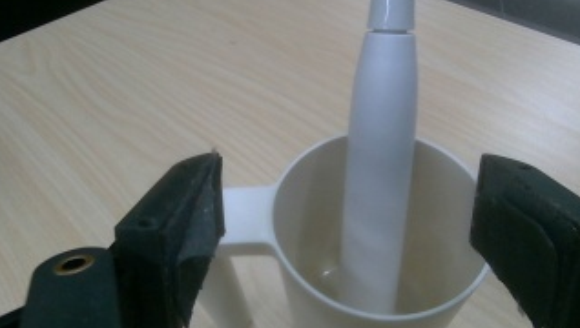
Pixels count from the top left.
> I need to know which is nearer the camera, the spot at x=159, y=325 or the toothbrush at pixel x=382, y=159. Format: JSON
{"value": "spot at x=159, y=325"}
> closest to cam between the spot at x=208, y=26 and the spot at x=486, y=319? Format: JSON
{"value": "spot at x=486, y=319"}
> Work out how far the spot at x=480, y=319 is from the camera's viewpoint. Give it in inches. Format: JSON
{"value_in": 7.9}
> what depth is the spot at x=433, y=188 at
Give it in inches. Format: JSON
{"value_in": 6.2}
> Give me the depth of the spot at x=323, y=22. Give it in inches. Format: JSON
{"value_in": 15.8}
